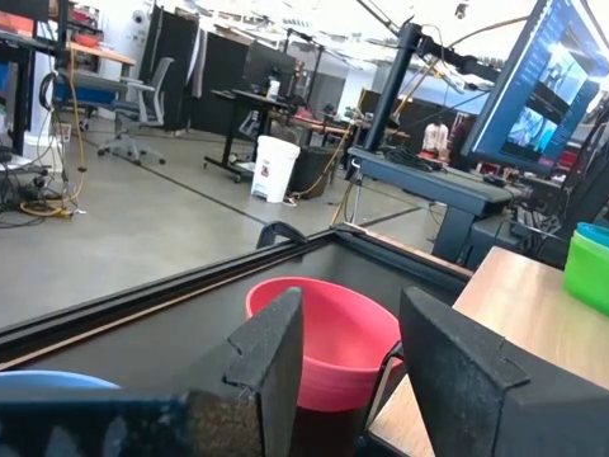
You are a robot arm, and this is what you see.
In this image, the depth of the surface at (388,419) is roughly 0.17 m.
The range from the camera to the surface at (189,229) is 2.98 m.
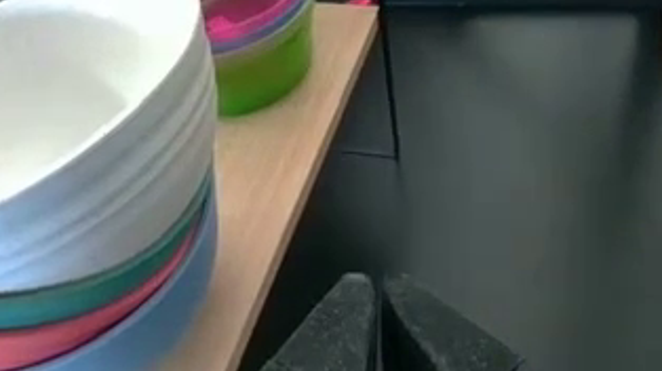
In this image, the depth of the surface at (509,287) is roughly 0.46 m.
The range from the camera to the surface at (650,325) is 0.43 m.
